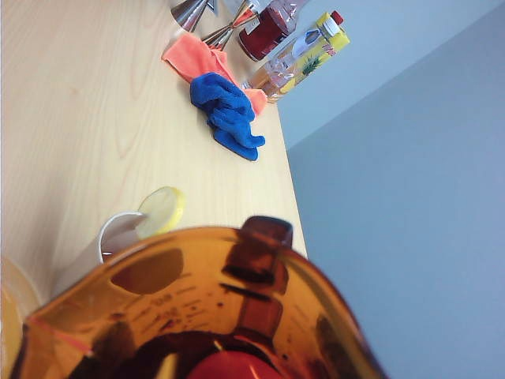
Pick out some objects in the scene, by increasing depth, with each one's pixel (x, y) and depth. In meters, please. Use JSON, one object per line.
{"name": "lemon slice", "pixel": [162, 209], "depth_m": 0.288}
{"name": "white cup", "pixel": [118, 233], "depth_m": 0.296}
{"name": "blue cloth", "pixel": [229, 111], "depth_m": 0.601}
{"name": "orange cloth", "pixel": [191, 57], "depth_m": 0.669}
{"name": "metal jigger", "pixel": [247, 11], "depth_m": 0.733}
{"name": "clear juice bottle", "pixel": [323, 40], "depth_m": 0.763}

